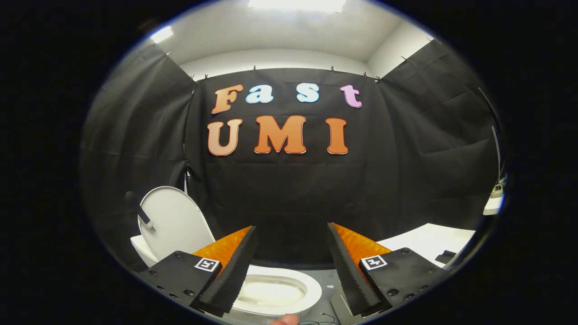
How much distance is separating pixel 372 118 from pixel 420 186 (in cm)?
73.9

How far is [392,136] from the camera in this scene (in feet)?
3.355

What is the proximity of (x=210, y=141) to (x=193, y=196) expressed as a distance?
1.897ft

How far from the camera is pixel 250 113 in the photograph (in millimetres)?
1054

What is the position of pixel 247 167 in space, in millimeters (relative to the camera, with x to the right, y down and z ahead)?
(-343, -7, 1037)

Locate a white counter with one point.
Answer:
(428, 241)

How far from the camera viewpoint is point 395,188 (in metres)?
1.002

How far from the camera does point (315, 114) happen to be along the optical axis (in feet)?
3.376

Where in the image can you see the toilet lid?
[174,221]

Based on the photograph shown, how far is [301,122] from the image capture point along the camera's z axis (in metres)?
1.027

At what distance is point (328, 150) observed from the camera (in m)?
1.018

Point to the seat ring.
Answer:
(311, 282)

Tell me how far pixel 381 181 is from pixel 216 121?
1.456m

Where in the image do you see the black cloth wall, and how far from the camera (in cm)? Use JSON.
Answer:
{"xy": [289, 193], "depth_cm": 101.7}

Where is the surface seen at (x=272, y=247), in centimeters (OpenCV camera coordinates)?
(-18.3, 72.6, 101.9)

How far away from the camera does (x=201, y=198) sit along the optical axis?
1.075 m

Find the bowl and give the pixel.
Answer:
[273,291]

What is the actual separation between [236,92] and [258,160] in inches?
29.03

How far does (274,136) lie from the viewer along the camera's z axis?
103.4 cm
